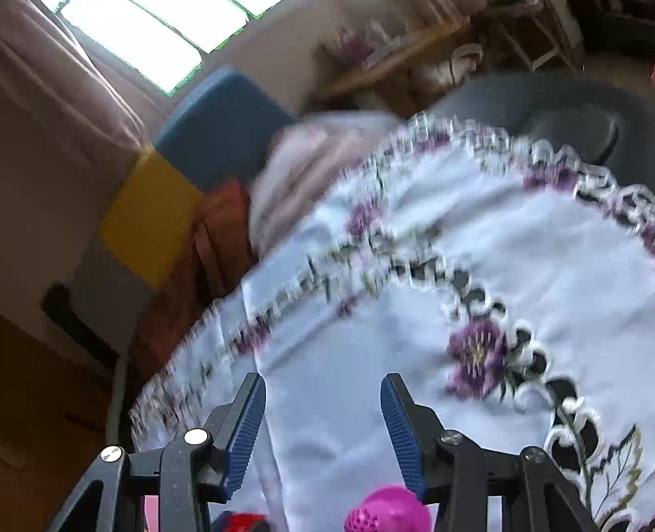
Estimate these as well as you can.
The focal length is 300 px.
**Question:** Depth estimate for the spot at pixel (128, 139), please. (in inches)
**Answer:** ~31.2 in

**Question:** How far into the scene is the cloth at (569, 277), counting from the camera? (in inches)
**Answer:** ~6.4 in

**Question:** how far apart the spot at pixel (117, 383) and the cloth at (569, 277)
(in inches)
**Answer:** ~50.2 in

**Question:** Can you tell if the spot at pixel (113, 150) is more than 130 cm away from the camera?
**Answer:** No

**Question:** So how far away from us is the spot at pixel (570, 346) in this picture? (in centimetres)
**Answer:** ~13.7 cm

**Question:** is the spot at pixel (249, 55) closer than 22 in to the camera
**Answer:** No

